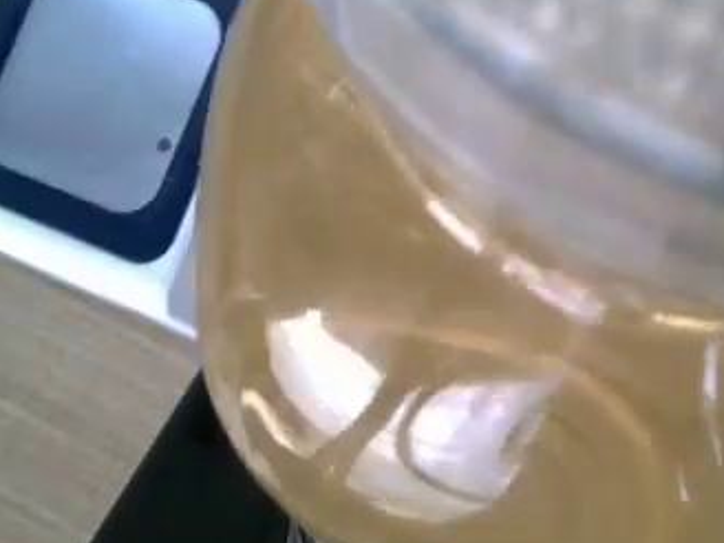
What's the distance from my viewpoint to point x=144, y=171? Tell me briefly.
The depth of point x=144, y=171 is 22.5 centimetres.
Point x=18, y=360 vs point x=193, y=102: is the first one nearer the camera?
No.
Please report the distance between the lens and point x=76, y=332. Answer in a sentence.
The distance between the camera and point x=76, y=332 comes out to 27.8 centimetres.
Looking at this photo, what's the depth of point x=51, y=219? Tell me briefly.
Point x=51, y=219 has a depth from the camera of 22.4 centimetres.
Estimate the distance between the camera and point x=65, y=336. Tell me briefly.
Point x=65, y=336 appears at a camera distance of 27.8 centimetres.
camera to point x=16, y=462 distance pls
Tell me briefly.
Point x=16, y=462 is at a depth of 27.0 centimetres.
